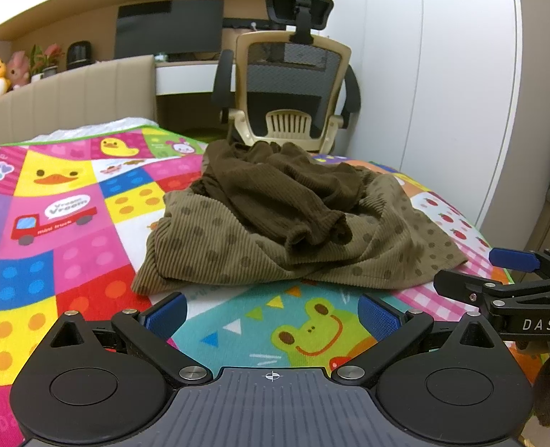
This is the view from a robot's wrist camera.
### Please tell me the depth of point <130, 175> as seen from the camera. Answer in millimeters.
Maybe 453 millimeters.

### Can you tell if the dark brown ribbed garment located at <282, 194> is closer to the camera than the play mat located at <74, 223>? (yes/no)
Yes.

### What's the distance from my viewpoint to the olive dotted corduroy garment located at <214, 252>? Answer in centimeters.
Somewhere near 23 centimeters.

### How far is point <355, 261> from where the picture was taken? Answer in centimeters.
Roughly 26 centimeters.

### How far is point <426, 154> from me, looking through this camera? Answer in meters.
That's 0.71 meters.

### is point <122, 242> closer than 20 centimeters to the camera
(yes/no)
No.

